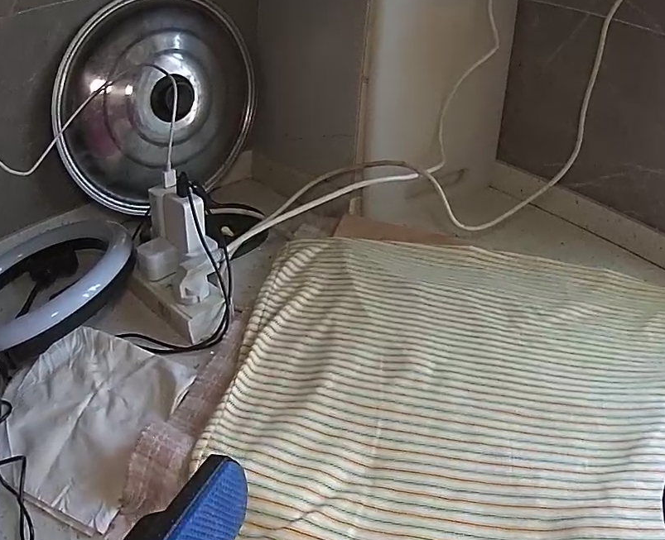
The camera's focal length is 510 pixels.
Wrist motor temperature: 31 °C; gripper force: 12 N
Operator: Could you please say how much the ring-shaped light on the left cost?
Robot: I can't tell from the photo
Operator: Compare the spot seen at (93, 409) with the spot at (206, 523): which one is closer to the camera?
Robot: That's the spot at (206, 523).
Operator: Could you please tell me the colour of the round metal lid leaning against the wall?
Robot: Shiny silver
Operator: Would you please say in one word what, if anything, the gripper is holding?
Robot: Nothing
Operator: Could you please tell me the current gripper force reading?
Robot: The gripper force reading is 12 N.
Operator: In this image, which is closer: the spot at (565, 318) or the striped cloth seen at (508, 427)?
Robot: The striped cloth seen at (508, 427).
